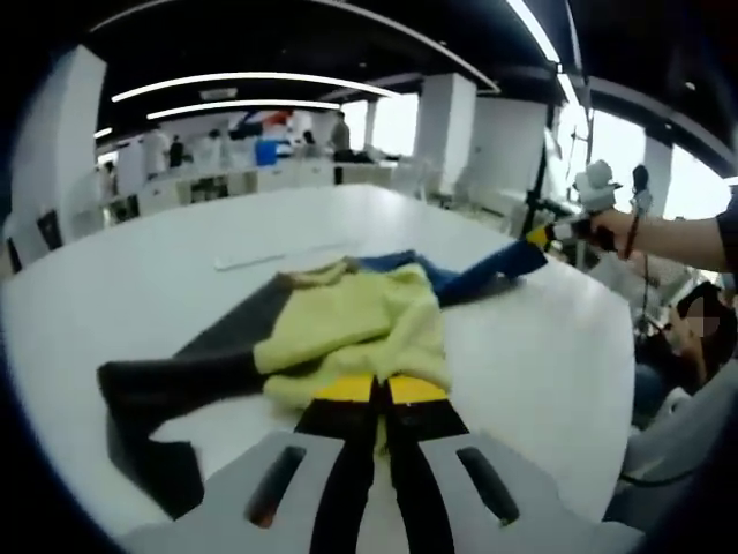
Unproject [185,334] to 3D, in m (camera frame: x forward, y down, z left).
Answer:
(0.216, 0.074, 0.227)

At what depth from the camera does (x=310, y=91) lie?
198.87 inches

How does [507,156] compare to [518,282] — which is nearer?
[518,282]

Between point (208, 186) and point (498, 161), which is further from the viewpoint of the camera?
point (498, 161)

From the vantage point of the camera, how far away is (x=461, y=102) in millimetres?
3537

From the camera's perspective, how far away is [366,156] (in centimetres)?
272.7

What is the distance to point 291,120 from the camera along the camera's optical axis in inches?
204.27

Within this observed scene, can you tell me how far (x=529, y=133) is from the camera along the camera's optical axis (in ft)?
11.365

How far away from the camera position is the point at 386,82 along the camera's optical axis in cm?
437.4

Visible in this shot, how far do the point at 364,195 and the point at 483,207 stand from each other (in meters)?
4.303

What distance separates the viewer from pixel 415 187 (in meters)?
2.556

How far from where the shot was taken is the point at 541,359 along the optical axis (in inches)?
9.43

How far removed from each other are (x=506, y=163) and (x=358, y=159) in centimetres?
313.8

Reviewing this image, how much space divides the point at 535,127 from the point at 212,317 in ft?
17.197

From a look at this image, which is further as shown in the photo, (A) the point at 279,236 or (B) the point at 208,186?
(B) the point at 208,186

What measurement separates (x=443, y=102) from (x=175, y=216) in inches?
178.00

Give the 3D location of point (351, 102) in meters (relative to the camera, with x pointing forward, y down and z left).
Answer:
(5.554, -4.646, 0.736)

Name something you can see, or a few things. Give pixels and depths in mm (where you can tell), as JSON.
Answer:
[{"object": "garment", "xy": [346, 329], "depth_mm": 218}, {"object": "dark sleeve", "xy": [163, 399]}]
